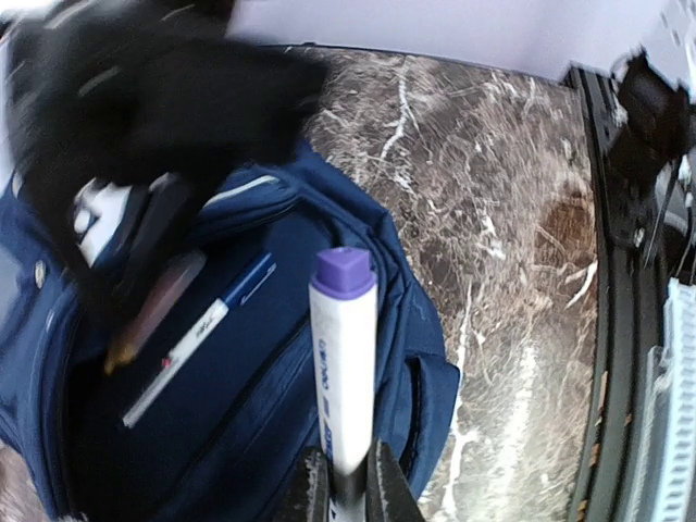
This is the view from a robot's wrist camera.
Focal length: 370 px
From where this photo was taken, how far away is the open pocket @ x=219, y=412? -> 17.7 centimeters
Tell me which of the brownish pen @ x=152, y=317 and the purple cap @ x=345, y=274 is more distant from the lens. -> the brownish pen
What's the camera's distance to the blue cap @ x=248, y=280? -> 21.2 centimeters
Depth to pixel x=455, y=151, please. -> 35.6 centimeters
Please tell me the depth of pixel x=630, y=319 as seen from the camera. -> 25.3 centimeters
